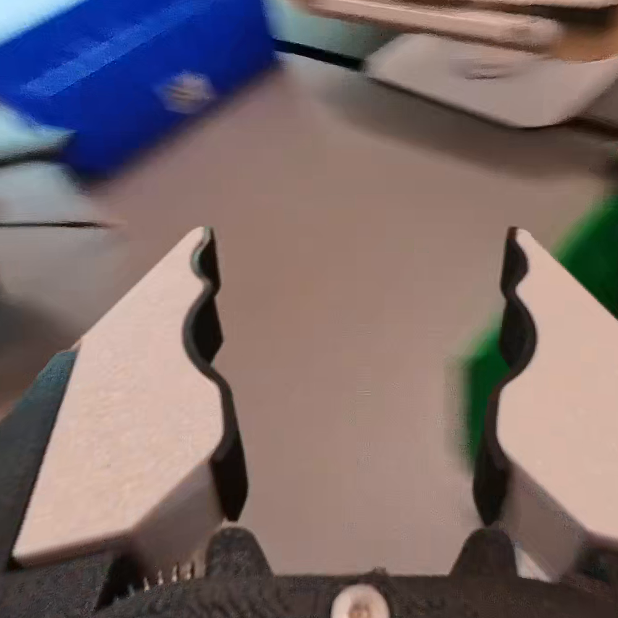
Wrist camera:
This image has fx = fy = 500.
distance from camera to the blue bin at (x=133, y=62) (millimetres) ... 483
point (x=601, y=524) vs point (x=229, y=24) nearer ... point (x=601, y=524)
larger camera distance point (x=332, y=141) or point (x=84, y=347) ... point (x=332, y=141)
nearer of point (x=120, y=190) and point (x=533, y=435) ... point (x=533, y=435)
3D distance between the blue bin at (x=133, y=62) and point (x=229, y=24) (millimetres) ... 114
